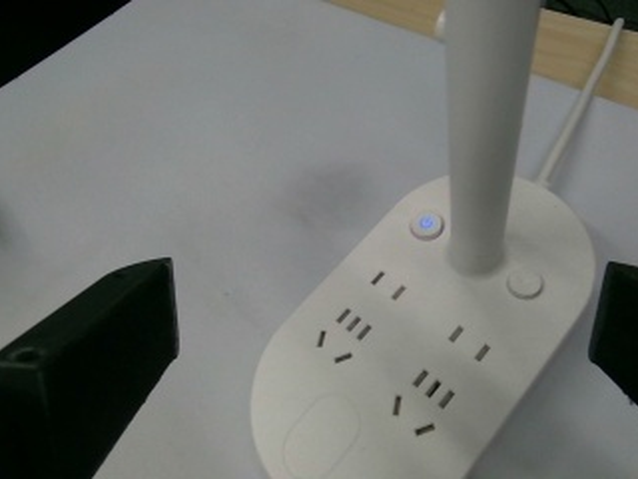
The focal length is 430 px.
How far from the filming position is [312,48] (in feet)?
1.190

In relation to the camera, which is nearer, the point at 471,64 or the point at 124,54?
the point at 471,64

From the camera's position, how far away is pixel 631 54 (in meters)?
0.294

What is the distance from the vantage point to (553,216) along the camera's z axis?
19.5cm

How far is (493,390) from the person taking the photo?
164mm

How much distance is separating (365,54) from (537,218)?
0.207 metres

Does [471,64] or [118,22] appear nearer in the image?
[471,64]

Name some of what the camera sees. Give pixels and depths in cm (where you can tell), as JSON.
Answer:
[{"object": "upright lamp stem", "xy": [485, 128], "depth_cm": 12.1}, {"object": "lit blue button", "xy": [427, 226], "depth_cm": 20.7}, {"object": "round white button", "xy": [525, 286], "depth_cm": 17.9}, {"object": "white cable", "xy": [579, 106]}, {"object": "white table", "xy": [164, 128], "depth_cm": 35.8}]

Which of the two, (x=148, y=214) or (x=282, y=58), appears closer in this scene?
(x=148, y=214)

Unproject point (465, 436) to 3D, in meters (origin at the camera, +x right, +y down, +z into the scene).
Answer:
(0.055, 0.073, 0.158)

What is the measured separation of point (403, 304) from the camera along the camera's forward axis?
0.192 metres

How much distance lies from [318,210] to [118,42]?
335mm

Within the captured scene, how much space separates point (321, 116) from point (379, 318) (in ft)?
0.581

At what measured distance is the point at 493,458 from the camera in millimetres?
176

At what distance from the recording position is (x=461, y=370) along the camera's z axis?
170 millimetres

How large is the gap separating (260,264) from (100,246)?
126mm

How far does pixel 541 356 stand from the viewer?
0.166 m

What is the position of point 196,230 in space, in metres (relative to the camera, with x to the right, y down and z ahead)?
(-0.080, -0.006, 0.290)
